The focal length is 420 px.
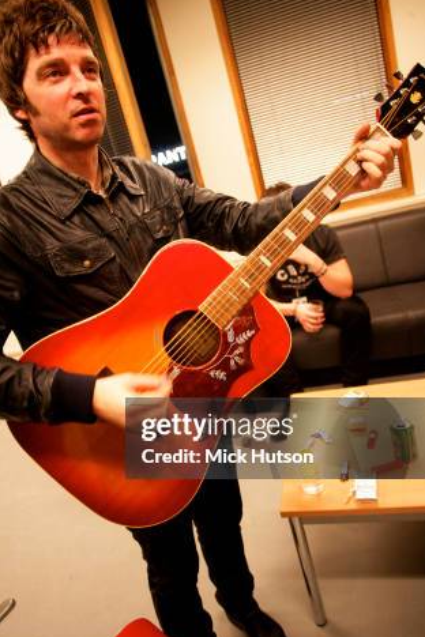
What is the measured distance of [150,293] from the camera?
1.06 meters

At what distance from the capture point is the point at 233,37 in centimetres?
351

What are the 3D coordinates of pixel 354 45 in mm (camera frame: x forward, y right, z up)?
(3429, 1155, 2229)

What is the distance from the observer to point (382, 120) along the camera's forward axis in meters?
1.08

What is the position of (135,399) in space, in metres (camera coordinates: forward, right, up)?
(0.89, -0.16, -0.17)

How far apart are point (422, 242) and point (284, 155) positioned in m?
1.39

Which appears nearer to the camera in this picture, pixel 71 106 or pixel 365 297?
pixel 71 106

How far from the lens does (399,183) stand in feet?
12.1

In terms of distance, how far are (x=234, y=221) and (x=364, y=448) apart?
1.06 meters

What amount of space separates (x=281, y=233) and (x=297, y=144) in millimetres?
3042

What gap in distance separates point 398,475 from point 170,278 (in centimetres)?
112

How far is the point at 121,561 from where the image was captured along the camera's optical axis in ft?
7.01

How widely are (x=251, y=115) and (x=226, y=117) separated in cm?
24

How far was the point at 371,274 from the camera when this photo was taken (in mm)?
3461

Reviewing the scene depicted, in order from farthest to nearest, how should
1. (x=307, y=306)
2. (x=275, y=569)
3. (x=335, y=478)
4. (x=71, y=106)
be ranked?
(x=307, y=306)
(x=275, y=569)
(x=335, y=478)
(x=71, y=106)

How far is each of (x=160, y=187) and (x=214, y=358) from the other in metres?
0.55

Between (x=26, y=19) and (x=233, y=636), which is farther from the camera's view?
(x=233, y=636)

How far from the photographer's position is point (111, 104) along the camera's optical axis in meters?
3.44

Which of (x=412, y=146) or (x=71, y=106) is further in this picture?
(x=412, y=146)

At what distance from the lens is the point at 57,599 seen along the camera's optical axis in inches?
78.9

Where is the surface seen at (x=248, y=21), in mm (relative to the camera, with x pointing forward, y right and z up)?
(3474, 300, 2501)

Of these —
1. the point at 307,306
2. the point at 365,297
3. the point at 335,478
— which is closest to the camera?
the point at 335,478

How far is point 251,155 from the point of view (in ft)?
12.2
